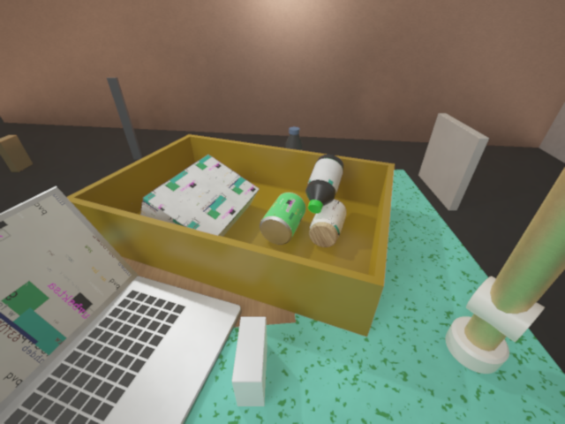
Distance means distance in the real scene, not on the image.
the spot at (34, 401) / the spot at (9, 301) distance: 0.131 meters
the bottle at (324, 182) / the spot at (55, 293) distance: 0.494 meters
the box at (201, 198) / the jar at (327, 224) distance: 0.273 meters
